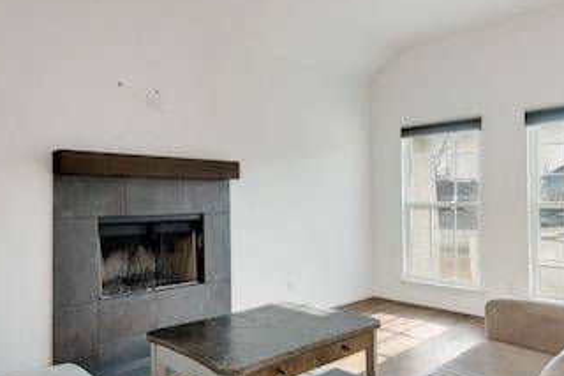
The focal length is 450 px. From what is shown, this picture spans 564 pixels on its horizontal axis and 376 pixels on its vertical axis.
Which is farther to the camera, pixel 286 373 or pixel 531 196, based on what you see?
pixel 531 196

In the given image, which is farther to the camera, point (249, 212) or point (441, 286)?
point (441, 286)

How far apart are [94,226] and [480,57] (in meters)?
3.76

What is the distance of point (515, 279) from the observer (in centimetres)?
416

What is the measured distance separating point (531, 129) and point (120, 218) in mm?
3612

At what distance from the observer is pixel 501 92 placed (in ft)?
14.0

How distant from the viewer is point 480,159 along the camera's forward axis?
4394 mm

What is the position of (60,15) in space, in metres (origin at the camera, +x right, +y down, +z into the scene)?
(-1.42, -1.10, 2.80)

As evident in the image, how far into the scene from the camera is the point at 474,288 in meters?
4.40

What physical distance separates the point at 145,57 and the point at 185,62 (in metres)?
0.35

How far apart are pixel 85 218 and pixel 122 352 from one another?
0.93 meters

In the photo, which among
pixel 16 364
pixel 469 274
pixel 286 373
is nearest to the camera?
pixel 286 373

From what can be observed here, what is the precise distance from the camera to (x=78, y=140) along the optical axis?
2867 millimetres

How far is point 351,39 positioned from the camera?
4.44 m

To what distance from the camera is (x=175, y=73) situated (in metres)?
3.39

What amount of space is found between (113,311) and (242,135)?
1776mm

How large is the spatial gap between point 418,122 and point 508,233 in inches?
55.4

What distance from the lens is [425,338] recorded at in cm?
374

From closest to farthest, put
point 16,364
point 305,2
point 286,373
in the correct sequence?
point 286,373 → point 16,364 → point 305,2

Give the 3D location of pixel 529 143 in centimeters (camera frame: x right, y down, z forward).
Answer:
(221, -39, 416)

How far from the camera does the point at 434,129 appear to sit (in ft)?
15.3

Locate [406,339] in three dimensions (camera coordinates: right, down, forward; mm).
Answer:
(1003, 1246, 3694)

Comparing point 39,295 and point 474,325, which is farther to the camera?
point 474,325
